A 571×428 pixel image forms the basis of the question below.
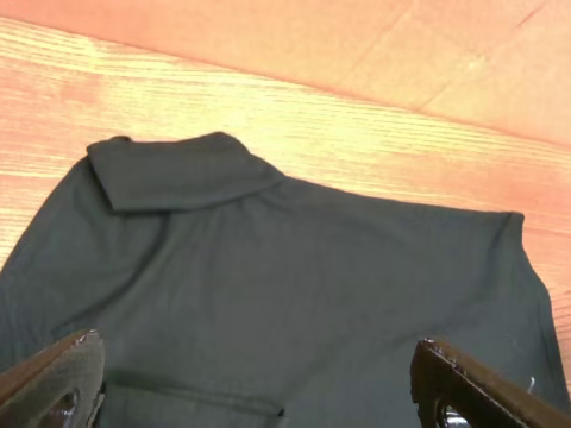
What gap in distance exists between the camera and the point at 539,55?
0.499m

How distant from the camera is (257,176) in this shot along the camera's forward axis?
41.9cm

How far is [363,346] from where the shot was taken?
403 mm

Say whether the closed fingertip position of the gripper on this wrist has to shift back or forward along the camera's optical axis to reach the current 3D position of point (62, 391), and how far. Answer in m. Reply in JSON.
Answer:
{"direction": "back", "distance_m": 0.020}

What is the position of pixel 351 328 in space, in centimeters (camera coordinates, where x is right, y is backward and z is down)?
(6.8, -40.4, 11.9)

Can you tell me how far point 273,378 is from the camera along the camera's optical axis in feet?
1.152

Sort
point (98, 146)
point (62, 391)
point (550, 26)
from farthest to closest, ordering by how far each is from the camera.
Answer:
point (550, 26)
point (98, 146)
point (62, 391)

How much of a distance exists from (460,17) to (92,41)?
39.5 cm

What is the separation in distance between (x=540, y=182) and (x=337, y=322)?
46.4cm

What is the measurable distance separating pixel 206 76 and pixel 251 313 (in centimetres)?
26.8

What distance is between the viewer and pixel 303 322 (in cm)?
38.4

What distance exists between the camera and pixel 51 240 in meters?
0.311

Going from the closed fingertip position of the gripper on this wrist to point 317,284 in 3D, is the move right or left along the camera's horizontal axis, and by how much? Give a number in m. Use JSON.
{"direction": "right", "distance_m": 0.039}

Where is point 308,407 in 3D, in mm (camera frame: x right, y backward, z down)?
(21, -356, 178)

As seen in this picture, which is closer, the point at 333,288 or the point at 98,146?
the point at 98,146

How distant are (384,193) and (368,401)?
0.787 ft

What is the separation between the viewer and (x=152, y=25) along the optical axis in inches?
15.28

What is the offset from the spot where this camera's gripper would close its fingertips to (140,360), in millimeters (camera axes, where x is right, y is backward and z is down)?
(-112, -215, 87)

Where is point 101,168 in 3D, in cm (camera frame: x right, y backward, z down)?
(-17.1, -34.8, -4.2)

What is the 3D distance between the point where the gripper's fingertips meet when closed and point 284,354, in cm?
28.7

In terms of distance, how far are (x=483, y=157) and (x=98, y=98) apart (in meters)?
0.540

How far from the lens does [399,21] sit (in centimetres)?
42.2

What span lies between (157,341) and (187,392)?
0.049 meters

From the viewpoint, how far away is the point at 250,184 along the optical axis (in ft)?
1.352

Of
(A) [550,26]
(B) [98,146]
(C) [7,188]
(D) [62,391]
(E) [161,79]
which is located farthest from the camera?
(A) [550,26]

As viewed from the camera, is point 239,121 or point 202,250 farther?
point 239,121

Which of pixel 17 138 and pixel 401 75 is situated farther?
pixel 401 75
